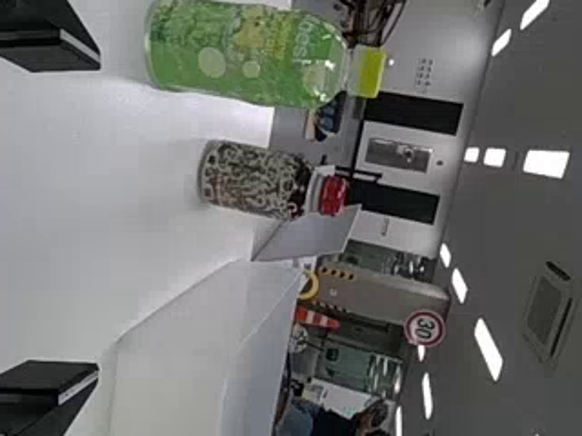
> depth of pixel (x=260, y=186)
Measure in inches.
13.8 in.
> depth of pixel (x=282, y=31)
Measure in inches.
9.3 in.
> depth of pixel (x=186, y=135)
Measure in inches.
13.1 in.
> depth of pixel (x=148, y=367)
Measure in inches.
11.5 in.
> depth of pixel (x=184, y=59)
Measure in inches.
9.9 in.
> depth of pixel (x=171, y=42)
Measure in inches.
9.8 in.
